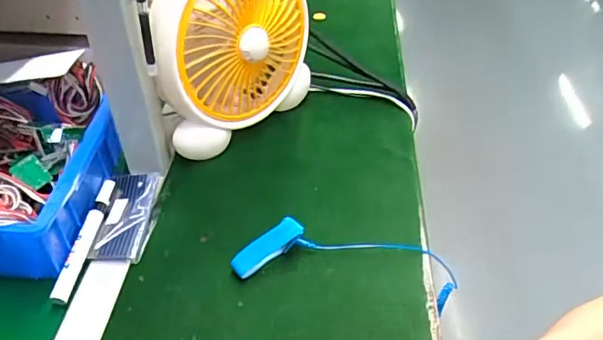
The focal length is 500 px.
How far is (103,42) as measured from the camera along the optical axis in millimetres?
476

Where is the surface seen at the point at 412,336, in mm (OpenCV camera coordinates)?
(99, 149, 447)

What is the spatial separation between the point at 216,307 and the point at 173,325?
4.1cm

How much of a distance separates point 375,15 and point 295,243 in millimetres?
741

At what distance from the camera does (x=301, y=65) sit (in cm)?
67.9

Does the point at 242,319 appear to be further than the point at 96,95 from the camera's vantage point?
No

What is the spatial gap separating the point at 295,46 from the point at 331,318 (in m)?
0.346

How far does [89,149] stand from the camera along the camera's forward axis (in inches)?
20.05

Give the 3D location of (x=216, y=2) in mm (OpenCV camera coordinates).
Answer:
(-88, -176, 522)

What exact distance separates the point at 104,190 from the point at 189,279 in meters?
0.143

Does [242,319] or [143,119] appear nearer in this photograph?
[242,319]

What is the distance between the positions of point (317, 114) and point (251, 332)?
0.330 metres

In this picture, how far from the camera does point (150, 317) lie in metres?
0.456

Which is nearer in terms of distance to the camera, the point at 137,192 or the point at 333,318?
the point at 333,318

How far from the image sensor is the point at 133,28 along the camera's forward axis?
45.9 cm

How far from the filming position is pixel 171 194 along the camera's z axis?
1.836 feet

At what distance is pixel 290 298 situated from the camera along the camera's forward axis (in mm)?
473

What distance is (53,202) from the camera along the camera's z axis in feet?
1.483

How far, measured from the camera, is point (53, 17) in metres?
0.566

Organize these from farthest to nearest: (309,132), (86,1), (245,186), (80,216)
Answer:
(309,132), (245,186), (80,216), (86,1)

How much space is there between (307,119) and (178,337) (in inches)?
13.34

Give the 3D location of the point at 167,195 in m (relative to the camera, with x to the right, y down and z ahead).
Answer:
(-0.150, 0.029, 0.559)

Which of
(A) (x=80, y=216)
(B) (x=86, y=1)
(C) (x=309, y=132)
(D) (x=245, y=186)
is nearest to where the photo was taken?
(B) (x=86, y=1)
